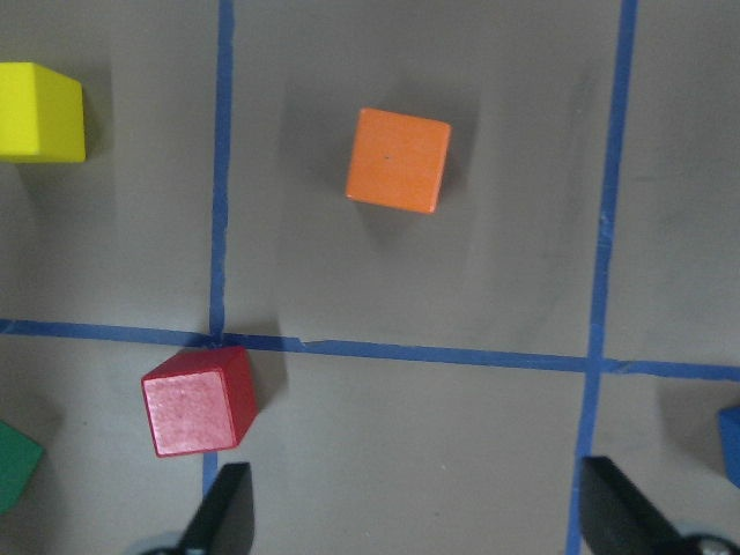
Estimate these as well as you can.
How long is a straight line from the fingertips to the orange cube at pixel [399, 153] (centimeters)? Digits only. 17.7
